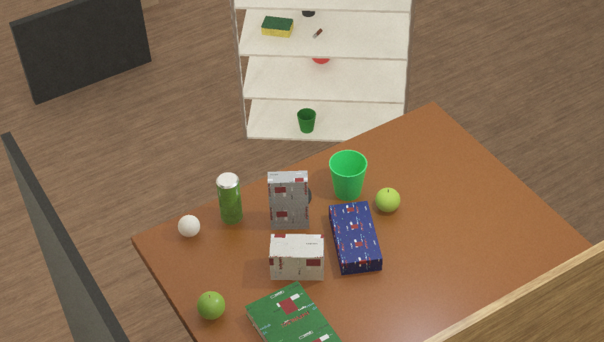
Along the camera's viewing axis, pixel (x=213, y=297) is 1.97 metres out.
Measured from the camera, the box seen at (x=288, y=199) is 2.10 metres away.
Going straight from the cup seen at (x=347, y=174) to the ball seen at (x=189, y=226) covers 0.42 metres.
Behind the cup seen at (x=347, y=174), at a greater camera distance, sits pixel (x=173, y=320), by 0.76 metres.
